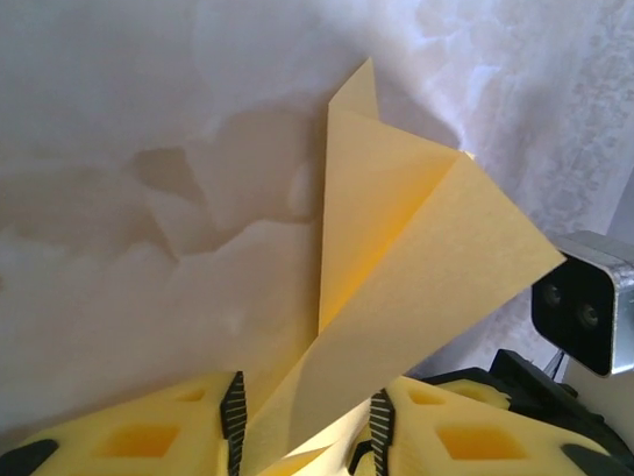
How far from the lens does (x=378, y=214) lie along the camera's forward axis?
99mm

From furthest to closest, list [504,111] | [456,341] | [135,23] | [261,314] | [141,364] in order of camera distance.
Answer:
[456,341], [504,111], [261,314], [141,364], [135,23]

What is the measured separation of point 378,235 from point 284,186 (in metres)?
0.023

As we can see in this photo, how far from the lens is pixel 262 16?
0.074 metres

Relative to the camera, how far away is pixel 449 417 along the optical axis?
7.3 centimetres

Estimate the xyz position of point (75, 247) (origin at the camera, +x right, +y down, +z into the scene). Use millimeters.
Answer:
(-35, 1, 64)

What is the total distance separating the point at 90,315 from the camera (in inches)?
2.77

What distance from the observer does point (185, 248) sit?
0.080 m

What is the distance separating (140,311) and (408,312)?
0.046 meters

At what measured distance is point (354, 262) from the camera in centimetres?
10.4

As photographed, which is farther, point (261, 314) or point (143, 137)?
point (261, 314)

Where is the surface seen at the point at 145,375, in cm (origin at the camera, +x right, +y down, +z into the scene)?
(-3.1, 2.5, 8.4)

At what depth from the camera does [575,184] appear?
312 millimetres

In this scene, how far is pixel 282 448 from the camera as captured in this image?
0.285 ft

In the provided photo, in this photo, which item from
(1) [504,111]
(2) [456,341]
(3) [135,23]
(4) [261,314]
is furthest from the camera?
(2) [456,341]

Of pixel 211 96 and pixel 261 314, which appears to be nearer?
pixel 211 96

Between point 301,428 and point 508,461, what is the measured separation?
38 mm

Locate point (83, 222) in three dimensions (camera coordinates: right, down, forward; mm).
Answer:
(-33, -2, 64)

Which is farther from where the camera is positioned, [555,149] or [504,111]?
[555,149]

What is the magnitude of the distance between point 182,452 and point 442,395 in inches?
1.79

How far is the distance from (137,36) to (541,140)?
20.5cm

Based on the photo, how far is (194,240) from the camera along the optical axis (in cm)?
8.1

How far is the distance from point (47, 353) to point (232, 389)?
1.30 inches
